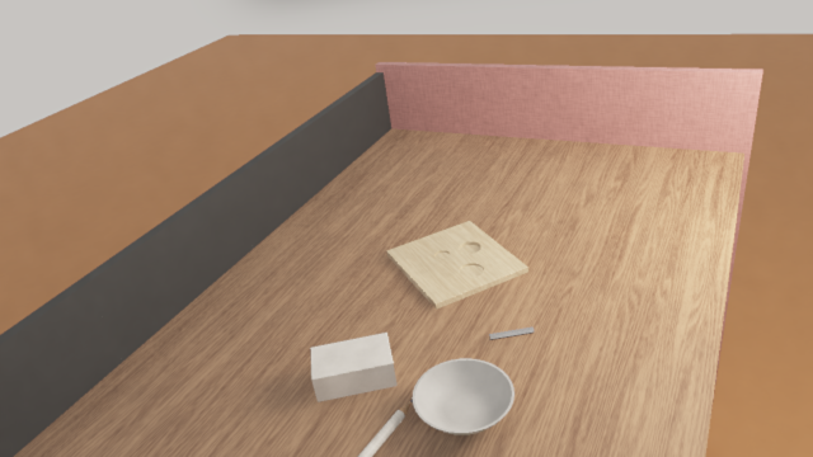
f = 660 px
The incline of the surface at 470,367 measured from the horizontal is 54°.
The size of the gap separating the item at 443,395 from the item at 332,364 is 4.0 centimeters.
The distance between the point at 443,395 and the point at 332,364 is 15.3 centimeters.
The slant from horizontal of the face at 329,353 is 0°.
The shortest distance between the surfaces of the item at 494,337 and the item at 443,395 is 7.7 centimeters.
